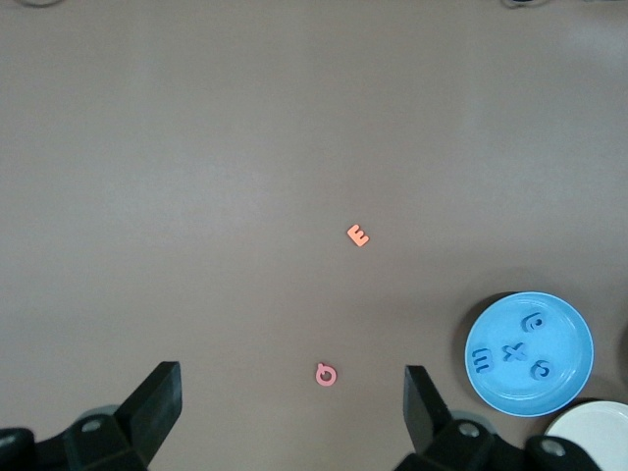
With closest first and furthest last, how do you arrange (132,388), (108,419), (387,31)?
(108,419), (387,31), (132,388)

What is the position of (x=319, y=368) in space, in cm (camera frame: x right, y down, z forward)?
(0.4, 20.8, 61.5)

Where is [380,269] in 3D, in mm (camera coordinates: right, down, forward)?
(101, 47, 609)

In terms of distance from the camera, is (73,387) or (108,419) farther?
(73,387)

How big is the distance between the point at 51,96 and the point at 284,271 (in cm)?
46.6

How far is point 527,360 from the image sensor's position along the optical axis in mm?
605

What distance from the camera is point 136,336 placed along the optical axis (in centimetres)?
62.3

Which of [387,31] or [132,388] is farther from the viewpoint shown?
[132,388]

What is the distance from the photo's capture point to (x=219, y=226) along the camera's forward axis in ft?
2.002

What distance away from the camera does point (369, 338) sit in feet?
2.020

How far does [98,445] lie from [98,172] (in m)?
0.615

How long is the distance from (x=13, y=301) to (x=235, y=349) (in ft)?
1.234

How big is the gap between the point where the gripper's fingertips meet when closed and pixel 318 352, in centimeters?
47.1

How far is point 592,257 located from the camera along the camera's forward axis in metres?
0.602

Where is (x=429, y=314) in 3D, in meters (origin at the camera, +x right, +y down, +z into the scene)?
(0.181, 0.120, 0.612)

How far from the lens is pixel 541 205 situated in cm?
59.9

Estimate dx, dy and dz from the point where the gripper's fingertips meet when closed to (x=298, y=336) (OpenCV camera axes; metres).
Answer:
(-0.019, 0.094, 0.453)

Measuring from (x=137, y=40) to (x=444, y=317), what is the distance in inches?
25.91

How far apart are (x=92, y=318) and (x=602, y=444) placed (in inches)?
33.66

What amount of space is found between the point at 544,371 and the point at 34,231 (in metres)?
0.854

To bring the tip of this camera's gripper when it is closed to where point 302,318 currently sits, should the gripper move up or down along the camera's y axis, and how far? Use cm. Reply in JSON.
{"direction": "down", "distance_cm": 6.5}

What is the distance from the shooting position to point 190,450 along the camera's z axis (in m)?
0.632

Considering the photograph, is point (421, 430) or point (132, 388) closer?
point (421, 430)

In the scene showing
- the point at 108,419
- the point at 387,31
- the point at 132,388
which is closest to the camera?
the point at 108,419

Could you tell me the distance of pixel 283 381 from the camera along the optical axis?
2.042 feet

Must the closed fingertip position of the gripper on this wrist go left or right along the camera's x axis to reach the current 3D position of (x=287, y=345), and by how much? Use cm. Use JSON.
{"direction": "left", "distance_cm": 3.7}

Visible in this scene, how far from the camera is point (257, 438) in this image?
62.9cm
